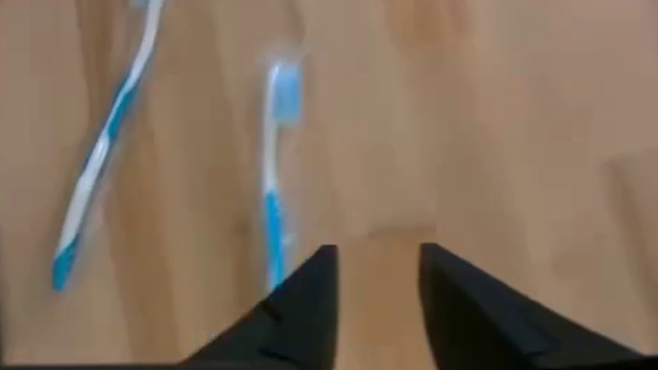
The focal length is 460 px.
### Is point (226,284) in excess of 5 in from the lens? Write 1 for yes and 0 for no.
1

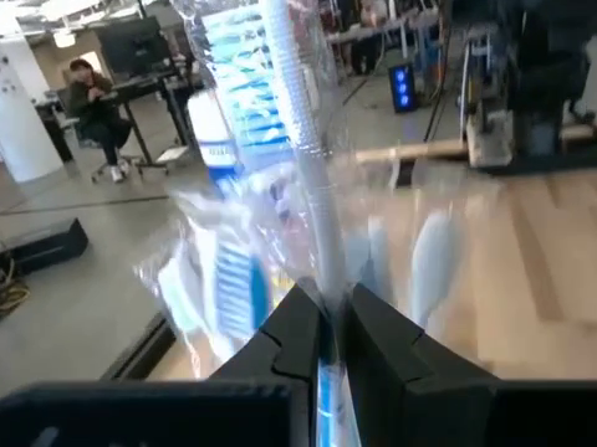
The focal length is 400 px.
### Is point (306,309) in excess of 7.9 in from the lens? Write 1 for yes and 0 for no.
0

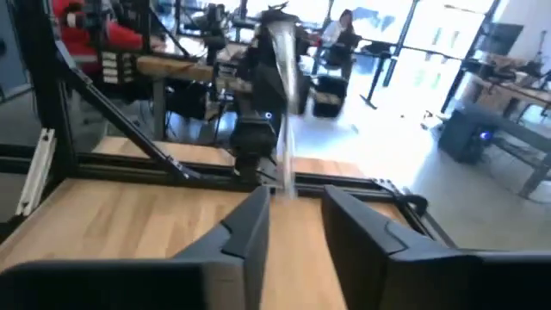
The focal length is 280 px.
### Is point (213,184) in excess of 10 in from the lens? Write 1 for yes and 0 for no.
1

